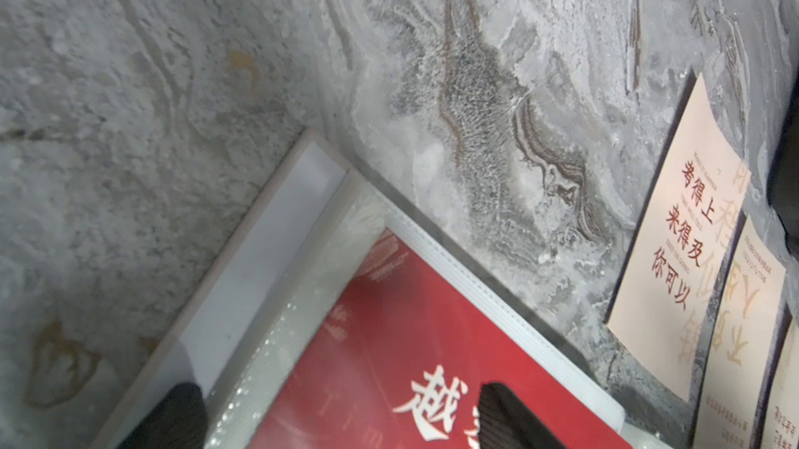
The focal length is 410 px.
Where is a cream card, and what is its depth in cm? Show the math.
Position in the image: (692, 209)
Edge pixels: (646, 368), (714, 122)
Size in the image = √((714 - 646)² + (368 - 122)²) = 255 px
True size ≈ 14.1 cm
Depth = focal length × true size / size in the image = 410 × 14.1 / 255 = 22.7 cm
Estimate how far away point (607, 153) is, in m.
0.19
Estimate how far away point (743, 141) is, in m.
0.27
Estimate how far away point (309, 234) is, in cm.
10.8
